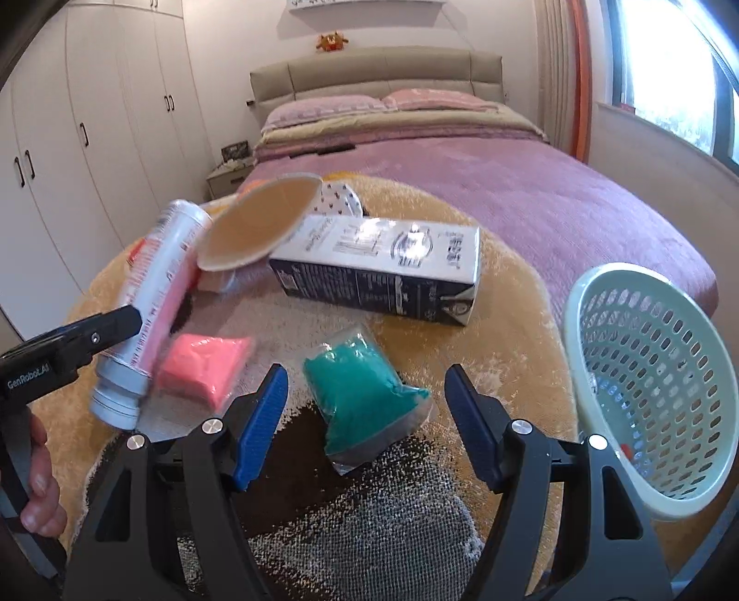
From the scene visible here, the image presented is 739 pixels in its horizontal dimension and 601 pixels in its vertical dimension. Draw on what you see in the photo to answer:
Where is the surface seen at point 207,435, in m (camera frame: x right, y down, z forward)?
(-0.046, 0.039, 0.065)

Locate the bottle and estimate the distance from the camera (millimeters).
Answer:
(153, 300), 154 millimeters

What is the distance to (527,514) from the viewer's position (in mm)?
41

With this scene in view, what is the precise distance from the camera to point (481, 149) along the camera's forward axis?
1.127 metres

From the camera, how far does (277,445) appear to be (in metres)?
0.129

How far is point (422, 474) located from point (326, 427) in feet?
0.175

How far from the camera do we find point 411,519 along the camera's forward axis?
9.7 centimetres

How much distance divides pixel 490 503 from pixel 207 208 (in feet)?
1.550

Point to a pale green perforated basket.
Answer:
(647, 384)

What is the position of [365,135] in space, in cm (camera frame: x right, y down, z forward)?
(-2.0, -85.0, 130.1)

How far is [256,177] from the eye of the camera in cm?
111.5

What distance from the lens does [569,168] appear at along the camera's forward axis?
0.956 m

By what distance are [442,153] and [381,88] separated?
1.021 meters

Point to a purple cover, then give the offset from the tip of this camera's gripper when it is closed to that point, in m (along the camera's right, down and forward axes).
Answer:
(554, 184), offset (0.666, -0.451, 0.675)

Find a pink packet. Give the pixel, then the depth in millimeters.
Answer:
[203, 365], 143 millimeters

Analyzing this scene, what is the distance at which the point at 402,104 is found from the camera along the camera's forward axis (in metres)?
1.318

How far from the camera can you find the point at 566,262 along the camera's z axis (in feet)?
1.602

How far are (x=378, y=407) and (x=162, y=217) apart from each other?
0.668 feet

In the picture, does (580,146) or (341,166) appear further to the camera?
(580,146)

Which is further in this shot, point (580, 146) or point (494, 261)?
point (580, 146)

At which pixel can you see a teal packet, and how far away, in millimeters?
(365, 393), 121 millimeters

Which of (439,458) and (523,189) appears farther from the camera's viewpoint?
(523,189)
